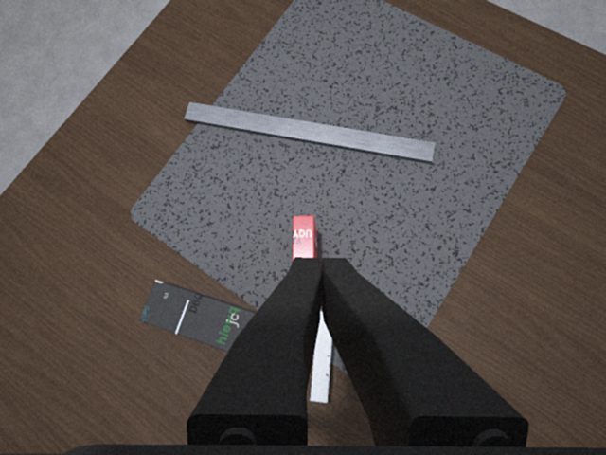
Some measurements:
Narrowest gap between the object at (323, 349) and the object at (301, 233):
34 mm
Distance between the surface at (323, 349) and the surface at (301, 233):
91 mm
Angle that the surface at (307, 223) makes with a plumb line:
90 degrees
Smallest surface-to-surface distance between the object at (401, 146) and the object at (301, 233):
83 mm
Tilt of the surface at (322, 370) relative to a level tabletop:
0 degrees
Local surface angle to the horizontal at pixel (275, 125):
0 degrees
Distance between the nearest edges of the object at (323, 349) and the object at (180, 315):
42 mm
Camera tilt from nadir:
15 degrees
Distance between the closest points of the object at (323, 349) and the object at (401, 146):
151 mm
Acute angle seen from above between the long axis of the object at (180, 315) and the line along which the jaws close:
17 degrees
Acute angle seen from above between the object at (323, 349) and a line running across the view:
84 degrees
